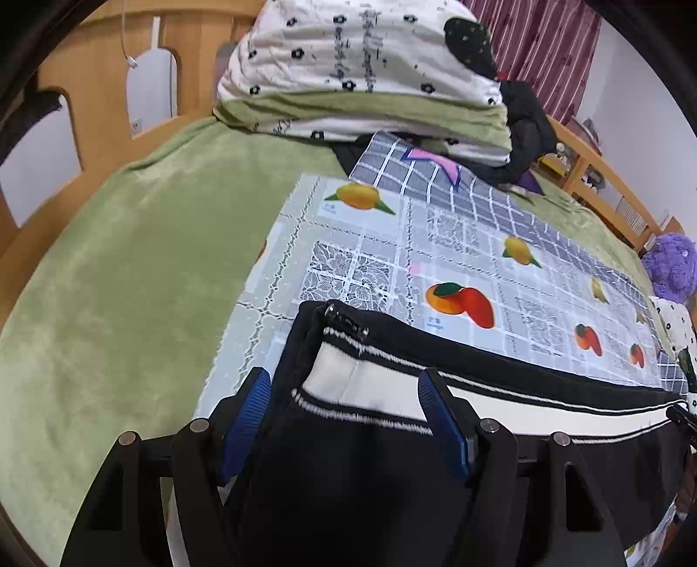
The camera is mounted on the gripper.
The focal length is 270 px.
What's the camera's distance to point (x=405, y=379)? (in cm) 15.9
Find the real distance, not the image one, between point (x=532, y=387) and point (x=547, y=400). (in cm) 2.9
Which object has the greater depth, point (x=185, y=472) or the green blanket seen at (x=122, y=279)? green blanket seen at (x=122, y=279)
